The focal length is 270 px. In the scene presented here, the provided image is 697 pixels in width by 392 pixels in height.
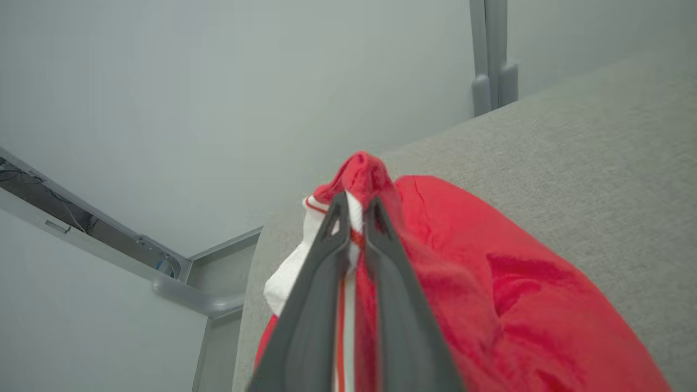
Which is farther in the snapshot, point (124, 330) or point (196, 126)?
point (196, 126)

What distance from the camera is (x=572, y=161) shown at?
238 millimetres

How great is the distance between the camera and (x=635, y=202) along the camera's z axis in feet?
0.635

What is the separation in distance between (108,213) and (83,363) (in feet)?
1.459

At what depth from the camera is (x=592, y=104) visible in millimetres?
274

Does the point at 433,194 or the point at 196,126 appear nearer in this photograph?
the point at 433,194

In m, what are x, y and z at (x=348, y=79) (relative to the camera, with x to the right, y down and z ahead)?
(0.000, -0.222, 0.546)

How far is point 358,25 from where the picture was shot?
1.573 feet

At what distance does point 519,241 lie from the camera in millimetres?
197

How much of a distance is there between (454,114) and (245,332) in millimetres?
602

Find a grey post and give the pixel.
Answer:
[492,54]

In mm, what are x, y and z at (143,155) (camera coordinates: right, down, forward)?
(-479, -74, 609)

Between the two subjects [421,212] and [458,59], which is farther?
[458,59]

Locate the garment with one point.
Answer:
(490, 283)

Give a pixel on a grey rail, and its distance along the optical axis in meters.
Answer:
[185,294], 0.587 meters

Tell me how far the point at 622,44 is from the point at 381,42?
20.90 inches

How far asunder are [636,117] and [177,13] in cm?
63.8

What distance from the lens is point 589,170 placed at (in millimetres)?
225

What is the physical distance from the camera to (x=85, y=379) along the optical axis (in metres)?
0.389

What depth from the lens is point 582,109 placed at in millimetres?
275
